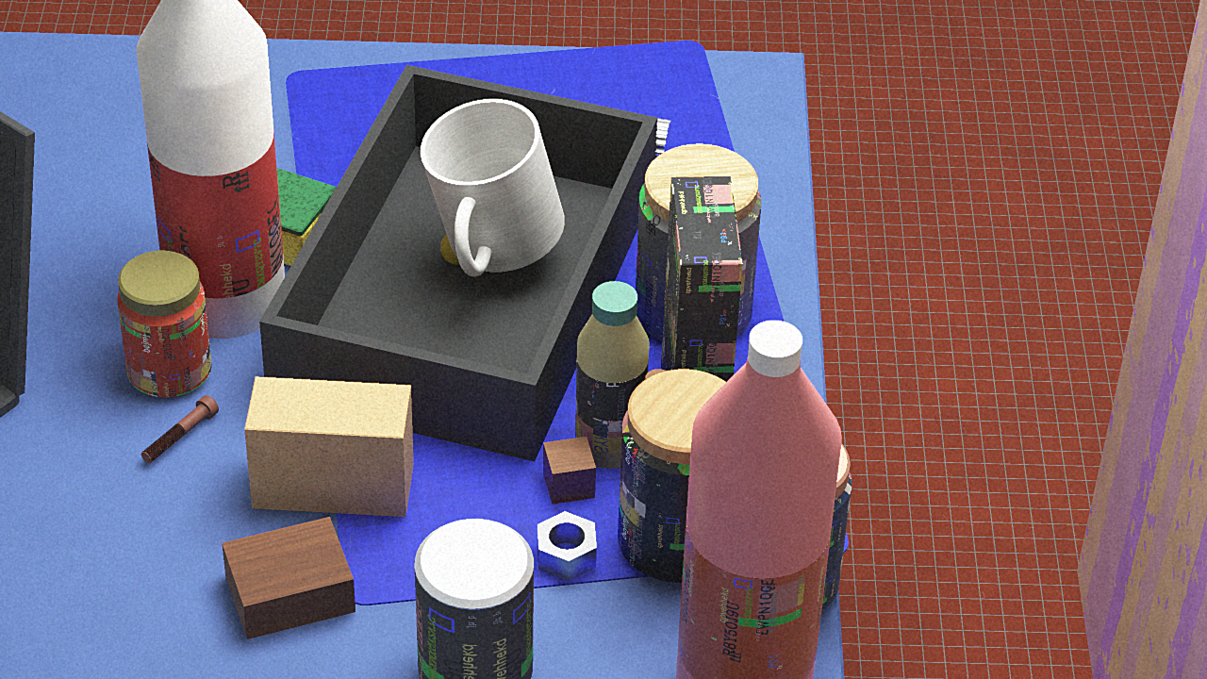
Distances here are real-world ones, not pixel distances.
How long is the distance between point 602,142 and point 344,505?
38.6 centimetres

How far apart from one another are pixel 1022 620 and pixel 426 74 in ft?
2.995

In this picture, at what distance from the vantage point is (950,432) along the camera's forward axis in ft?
9.352

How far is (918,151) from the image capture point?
317.4 cm

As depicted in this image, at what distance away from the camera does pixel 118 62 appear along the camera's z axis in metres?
2.230

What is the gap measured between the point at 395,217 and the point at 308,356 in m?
0.214

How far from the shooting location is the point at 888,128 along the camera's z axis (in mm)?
3202

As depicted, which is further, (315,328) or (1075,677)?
(1075,677)

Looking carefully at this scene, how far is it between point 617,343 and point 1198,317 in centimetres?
59.6

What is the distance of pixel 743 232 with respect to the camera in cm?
193.4

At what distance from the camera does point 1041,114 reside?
322.7cm

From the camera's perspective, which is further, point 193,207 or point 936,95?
point 936,95

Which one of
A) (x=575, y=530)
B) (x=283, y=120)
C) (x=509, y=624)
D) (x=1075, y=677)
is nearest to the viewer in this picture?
(x=509, y=624)

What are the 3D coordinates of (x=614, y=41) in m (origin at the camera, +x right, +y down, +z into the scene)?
(0.013, -0.357, 3.308)

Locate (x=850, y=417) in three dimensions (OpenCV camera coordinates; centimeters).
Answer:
(25.5, 8.1, 286.3)

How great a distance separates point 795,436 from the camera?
5.202ft

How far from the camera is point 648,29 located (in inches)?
130.92
